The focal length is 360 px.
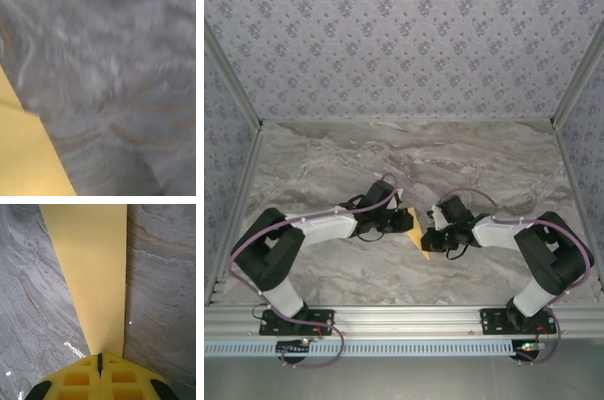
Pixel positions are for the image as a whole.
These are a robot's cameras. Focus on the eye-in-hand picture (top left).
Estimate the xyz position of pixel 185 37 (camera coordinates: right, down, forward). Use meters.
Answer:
(0.048, -0.033, 0.203)

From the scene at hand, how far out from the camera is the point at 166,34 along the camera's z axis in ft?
0.637

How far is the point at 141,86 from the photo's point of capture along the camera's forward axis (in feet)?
0.594

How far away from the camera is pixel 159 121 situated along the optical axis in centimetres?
18.9

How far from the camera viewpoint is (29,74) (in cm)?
14.2

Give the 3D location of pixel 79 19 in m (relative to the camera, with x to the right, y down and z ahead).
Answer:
(-0.008, -0.034, 0.159)

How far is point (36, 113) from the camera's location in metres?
0.144

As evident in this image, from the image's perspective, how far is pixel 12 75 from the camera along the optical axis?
0.138 meters

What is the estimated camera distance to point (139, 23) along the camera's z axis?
18.2cm

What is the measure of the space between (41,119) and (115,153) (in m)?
0.043

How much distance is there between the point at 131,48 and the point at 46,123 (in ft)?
0.194

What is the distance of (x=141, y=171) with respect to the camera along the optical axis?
180mm

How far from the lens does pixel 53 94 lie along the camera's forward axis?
14.9 centimetres

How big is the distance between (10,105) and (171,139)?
9.5 centimetres

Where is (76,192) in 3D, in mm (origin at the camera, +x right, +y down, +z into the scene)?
(-9, 41, 155)

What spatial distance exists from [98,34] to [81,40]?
0.010 meters

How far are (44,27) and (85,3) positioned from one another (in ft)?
0.080

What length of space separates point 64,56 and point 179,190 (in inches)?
3.95
